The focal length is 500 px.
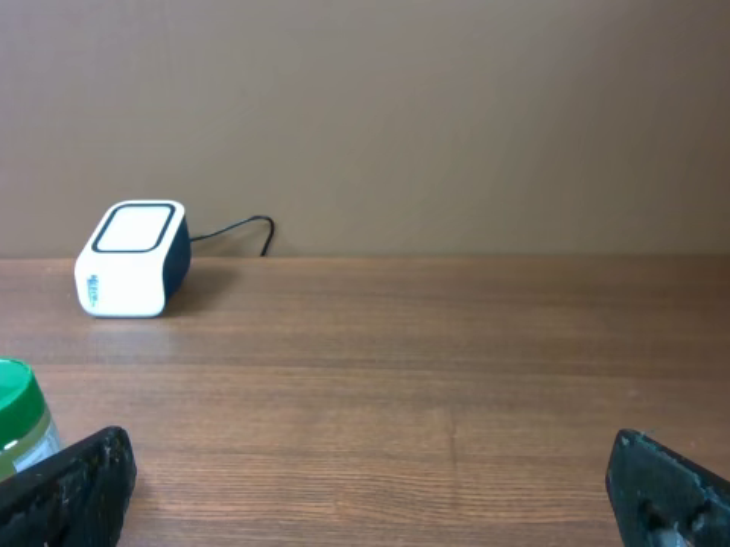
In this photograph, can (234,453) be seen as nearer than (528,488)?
No

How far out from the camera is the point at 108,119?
0.584 metres

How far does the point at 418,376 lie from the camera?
1.372ft

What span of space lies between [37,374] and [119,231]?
0.165 meters

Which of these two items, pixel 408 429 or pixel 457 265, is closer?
pixel 408 429

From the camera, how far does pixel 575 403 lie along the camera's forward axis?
38.4 centimetres

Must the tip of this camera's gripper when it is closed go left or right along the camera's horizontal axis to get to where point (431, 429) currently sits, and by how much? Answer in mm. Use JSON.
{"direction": "right", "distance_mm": 48}

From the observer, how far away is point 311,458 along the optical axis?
0.338m

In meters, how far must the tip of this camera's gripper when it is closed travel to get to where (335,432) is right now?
0.278

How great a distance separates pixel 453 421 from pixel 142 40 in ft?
1.695

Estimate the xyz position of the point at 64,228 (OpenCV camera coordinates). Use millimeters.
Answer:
(-393, -59, 646)

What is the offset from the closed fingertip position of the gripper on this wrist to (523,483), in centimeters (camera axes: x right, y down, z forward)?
(10.2, 10.1, 22.1)

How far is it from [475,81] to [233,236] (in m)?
0.353

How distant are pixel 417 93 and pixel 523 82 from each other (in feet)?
0.398

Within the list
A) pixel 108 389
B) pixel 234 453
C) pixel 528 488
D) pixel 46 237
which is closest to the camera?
pixel 528 488

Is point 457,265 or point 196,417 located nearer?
point 196,417

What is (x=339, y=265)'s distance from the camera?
622mm

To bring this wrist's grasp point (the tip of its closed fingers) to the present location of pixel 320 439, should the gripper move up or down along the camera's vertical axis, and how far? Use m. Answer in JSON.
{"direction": "down", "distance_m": 0.084}

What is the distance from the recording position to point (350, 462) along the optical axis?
0.333 meters

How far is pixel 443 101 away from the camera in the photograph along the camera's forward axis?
0.567 metres

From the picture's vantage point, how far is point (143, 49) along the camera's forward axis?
550 millimetres

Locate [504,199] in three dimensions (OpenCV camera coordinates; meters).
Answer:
(0.175, -0.092, 0.616)

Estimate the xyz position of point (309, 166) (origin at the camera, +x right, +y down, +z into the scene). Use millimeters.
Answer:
(-68, -131, 604)

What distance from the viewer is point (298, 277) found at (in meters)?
0.592

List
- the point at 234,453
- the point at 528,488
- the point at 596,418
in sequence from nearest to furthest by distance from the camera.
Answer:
the point at 528,488 < the point at 234,453 < the point at 596,418

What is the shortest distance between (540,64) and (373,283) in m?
0.310

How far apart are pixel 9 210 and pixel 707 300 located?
848mm
